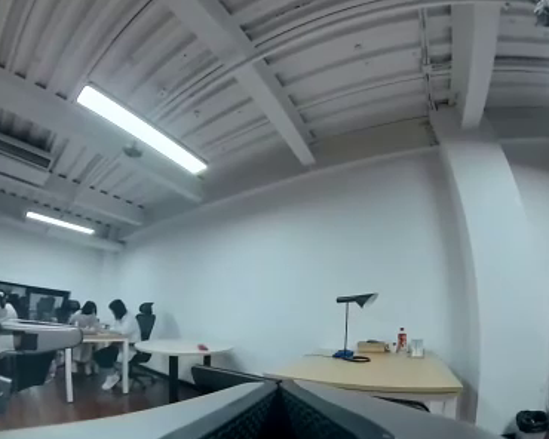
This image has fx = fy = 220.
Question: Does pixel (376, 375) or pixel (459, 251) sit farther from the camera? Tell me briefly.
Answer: Comparing pixel (459, 251) and pixel (376, 375), the more distant object is pixel (459, 251).

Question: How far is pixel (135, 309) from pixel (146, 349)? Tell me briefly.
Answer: The vector from pixel (135, 309) to pixel (146, 349) has a length of 2.57 m.

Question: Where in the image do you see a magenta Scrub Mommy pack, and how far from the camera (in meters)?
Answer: The camera can't see the magenta Scrub Mommy pack from here.

